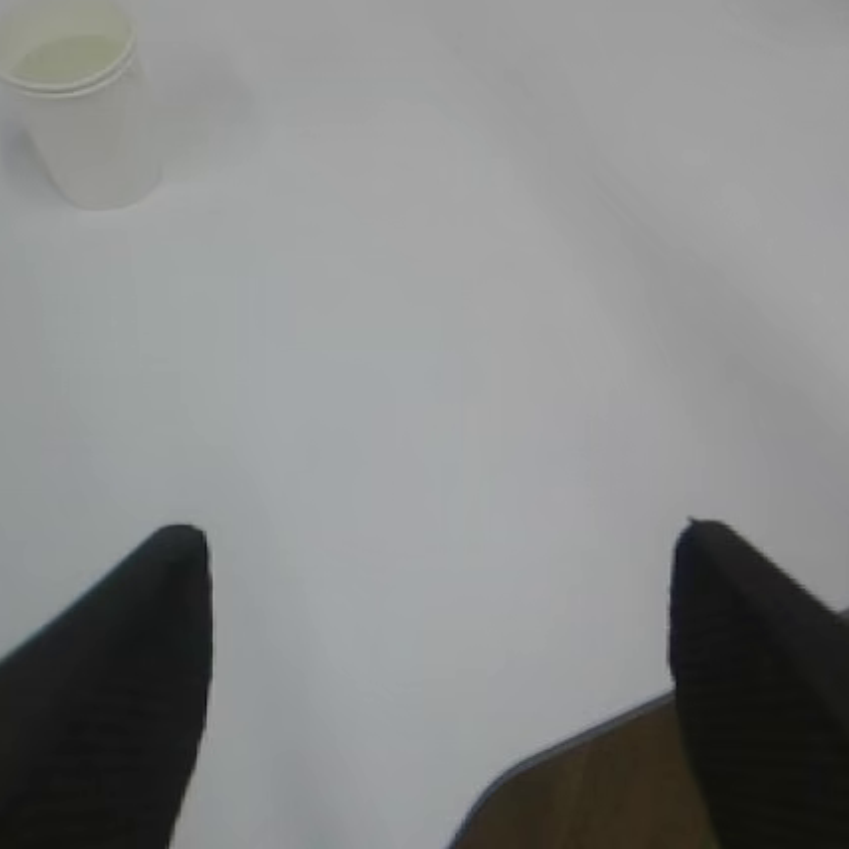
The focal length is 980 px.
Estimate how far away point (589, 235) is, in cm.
48.0
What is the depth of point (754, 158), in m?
0.512
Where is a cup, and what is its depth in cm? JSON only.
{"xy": [62, 48], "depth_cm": 47.2}
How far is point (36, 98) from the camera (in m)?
0.436
